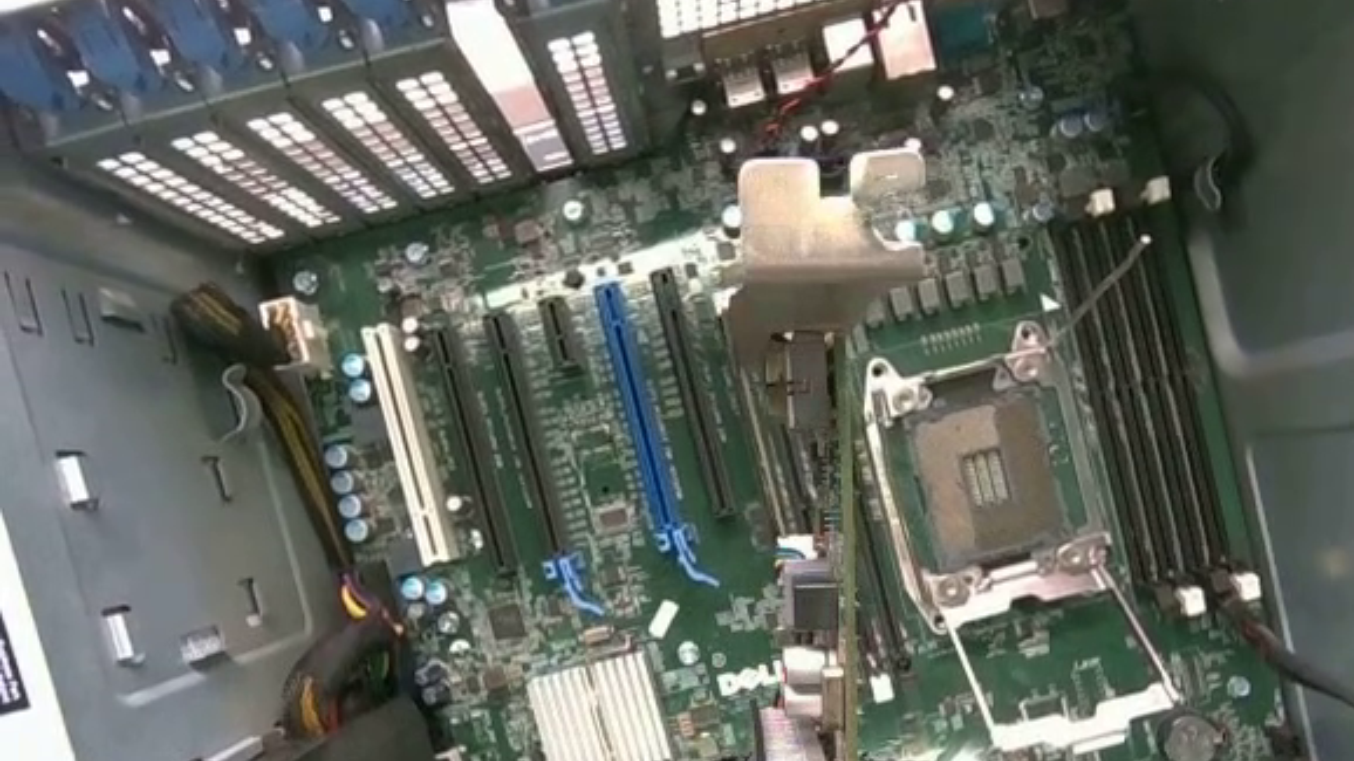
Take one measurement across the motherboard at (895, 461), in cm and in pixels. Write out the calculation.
True span ≈ 30.5 cm
Endpoints: (397, 587), (1212, 381)
Span in the image = √((1212 - 397)² + (587 - 381)²) = 841 px
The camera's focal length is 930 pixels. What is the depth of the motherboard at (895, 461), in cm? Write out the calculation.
Distance = focal length × true span / span in the image = 930 × 30.5 / 841 = 33.7 cm
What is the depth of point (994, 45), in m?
0.329
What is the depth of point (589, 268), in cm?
33.1
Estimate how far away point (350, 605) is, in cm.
30.3
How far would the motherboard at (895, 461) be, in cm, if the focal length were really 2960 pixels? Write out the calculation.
Distance = focal length × true span / span in the image = 2960 × 30.5 / 841 = 107.3 cm
